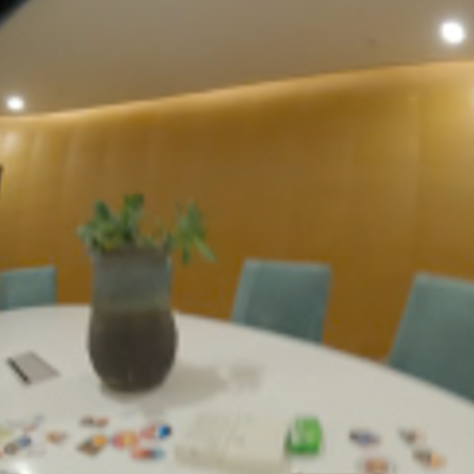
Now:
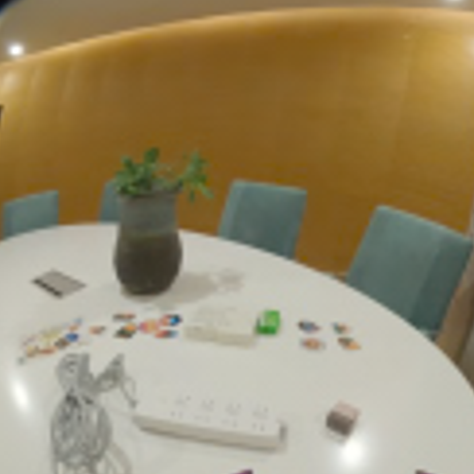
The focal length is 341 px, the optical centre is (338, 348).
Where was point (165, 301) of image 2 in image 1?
[153, 402]
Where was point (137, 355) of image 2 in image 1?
out of view
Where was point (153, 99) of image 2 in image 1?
[158, 177]
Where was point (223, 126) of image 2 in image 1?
[232, 208]
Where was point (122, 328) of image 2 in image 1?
[88, 438]
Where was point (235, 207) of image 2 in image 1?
[249, 291]
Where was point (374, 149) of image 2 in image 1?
[394, 223]
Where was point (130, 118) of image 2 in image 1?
hidden
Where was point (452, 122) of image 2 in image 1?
[472, 181]
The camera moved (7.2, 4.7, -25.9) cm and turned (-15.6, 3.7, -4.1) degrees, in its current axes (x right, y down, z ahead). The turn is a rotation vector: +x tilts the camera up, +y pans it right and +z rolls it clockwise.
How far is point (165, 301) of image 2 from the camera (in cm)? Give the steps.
Same point in image 1: (153, 402)
Lens distortion: too large to triangulate
Depth ≈ 80.3 cm
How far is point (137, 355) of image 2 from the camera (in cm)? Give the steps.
Same point in image 1: out of view, so can't triangulate
Depth ≈ 59.3 cm
